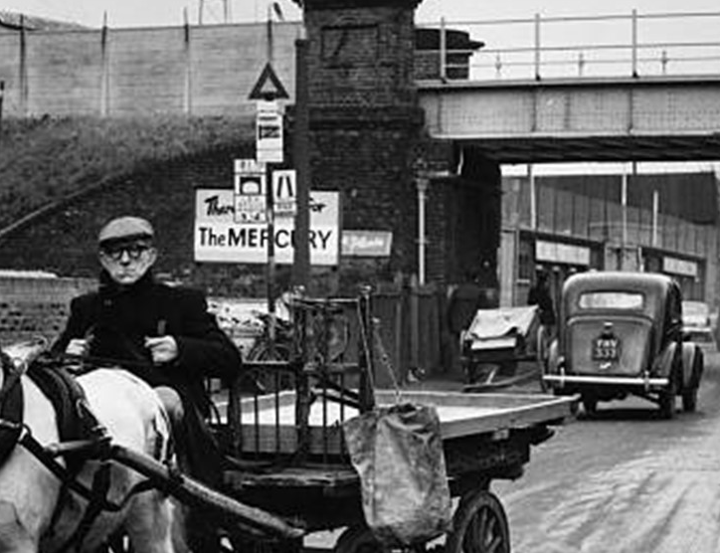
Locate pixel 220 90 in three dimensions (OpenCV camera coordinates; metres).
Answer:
(-3.73, -4.97, 46.96)

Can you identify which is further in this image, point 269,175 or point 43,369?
point 269,175

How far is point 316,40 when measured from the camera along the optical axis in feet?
124

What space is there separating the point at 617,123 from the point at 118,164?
50.8ft

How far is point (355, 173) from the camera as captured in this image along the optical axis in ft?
122

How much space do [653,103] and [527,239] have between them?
2272 centimetres

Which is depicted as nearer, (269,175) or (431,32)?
(269,175)

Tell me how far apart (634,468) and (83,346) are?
11.6 m

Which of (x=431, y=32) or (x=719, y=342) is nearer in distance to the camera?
(x=431, y=32)

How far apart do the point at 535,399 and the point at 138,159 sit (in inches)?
1454

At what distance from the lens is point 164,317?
768cm

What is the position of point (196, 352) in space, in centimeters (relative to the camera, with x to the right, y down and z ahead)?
(-70, 33, 750)

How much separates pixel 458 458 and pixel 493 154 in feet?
103

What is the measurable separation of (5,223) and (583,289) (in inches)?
888

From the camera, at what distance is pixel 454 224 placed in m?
37.7

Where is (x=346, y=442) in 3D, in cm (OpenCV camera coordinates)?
(-6, 72, 761)

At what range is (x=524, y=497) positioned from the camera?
1554 cm

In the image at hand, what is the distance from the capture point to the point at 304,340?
7.86 metres

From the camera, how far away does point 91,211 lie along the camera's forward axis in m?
45.0

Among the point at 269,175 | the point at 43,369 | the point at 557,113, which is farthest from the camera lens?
the point at 557,113

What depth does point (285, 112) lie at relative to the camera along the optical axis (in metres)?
40.2

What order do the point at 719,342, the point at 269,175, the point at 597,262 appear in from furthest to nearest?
the point at 597,262 → the point at 719,342 → the point at 269,175

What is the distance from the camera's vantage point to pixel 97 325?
776 centimetres
